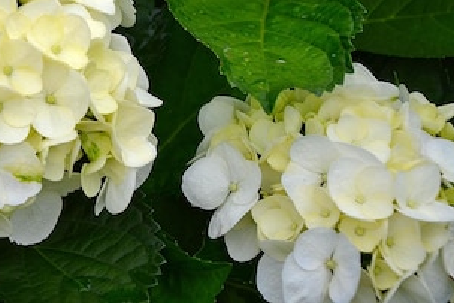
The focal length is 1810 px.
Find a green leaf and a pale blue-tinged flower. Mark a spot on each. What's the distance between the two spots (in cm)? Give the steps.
Green leaf: pixel (269, 30), depth ≈ 58.7 cm
Pale blue-tinged flower: pixel (223, 187), depth ≈ 56.4 cm
Offset across the image ≈ 5.2 cm
Depth offset = 58.7 - 56.4 = 2.3 cm
Distance = sqrt(offset across the image^2 + depth offset^2) = sqrt(5.2^2 + 2.3^2) = 5.7 cm
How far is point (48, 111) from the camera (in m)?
0.519
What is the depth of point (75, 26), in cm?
52.7
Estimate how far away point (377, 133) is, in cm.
56.2
